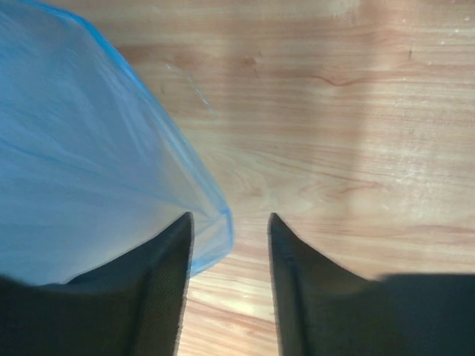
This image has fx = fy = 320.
**Question:** State whether the thin translucent light-blue plastic bag at (x=68, y=171) appears left or right of the gripper.
**Answer:** left

**Question:** Along the approach vector, what's the offset from the TCP to the thin translucent light-blue plastic bag at (x=68, y=171) (cm)? Leave out the unit.
**Answer:** 9

